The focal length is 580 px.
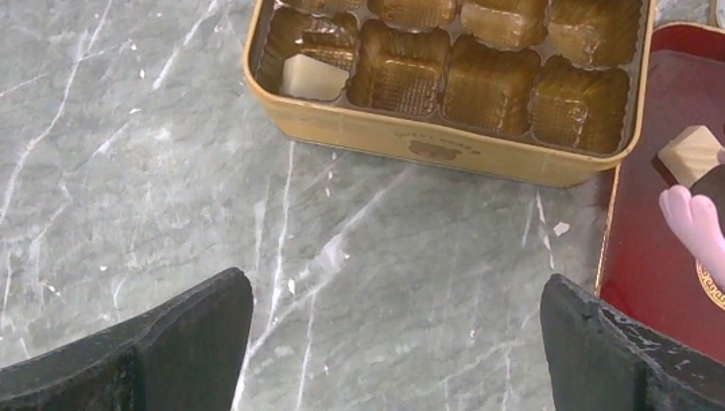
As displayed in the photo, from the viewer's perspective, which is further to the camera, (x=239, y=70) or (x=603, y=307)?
(x=239, y=70)

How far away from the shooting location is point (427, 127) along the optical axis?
0.256 m

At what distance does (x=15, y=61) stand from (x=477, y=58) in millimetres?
246

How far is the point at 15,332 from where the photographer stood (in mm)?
304

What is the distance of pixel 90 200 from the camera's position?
0.314 metres

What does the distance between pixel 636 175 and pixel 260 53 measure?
0.675 ft

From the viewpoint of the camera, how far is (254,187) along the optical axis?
0.312m

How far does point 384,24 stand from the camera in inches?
10.72

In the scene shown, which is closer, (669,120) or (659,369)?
(659,369)

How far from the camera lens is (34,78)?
0.326 meters

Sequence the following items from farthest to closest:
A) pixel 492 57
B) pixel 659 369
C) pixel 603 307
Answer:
pixel 492 57, pixel 603 307, pixel 659 369

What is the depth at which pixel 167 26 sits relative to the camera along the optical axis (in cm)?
32.8

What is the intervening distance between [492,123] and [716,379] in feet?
0.762

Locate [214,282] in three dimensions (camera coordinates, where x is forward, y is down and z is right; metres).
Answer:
(0.133, 0.017, -0.033)

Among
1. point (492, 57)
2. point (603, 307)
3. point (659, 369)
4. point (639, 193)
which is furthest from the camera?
point (639, 193)

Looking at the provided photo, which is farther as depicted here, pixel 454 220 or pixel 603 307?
pixel 454 220

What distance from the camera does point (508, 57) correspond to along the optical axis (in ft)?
0.902

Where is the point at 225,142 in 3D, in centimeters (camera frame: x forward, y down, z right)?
(31.7, -3.3, -7.2)

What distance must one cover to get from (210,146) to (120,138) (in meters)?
0.047

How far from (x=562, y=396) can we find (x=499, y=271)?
0.596 ft

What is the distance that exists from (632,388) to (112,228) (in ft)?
0.933

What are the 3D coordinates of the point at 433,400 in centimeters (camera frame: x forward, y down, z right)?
(29.1, 9.9, 3.6)

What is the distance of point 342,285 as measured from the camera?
302 millimetres
